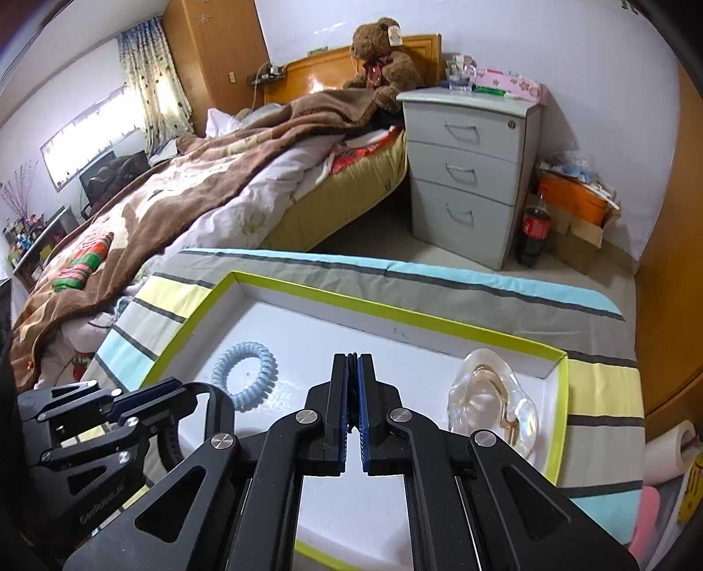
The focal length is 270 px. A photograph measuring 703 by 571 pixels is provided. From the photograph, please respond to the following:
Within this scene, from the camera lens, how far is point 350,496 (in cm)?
12.5

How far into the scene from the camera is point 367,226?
3.780 feet

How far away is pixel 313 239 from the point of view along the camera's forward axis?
750 mm

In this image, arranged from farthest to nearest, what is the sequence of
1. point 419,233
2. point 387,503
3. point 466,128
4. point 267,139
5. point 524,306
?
point 419,233 > point 267,139 > point 466,128 > point 524,306 > point 387,503

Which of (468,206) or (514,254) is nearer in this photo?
(468,206)

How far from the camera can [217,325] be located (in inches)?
8.97

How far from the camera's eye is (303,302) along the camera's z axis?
0.21 meters

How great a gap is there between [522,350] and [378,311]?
0.329ft

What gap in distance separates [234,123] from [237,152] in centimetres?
68.0

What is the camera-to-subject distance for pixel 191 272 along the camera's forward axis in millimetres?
307

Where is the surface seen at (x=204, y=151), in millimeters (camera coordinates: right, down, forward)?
(-782, -771, 1151)

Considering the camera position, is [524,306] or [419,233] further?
[419,233]

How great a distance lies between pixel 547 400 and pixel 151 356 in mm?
348

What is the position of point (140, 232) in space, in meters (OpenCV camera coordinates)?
(-0.555, -0.166, 0.547)

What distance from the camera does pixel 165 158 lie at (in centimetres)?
170.9

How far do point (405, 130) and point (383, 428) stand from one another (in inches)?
38.12

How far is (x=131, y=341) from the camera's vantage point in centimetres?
24.3

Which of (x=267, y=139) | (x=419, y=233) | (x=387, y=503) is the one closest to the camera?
(x=387, y=503)

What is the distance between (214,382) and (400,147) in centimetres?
88.9

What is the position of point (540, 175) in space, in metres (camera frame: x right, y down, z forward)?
(0.695, -0.434, 0.733)

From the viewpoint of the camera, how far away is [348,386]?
0.10 meters

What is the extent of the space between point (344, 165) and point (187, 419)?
76.0 centimetres

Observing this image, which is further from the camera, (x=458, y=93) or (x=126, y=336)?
(x=458, y=93)
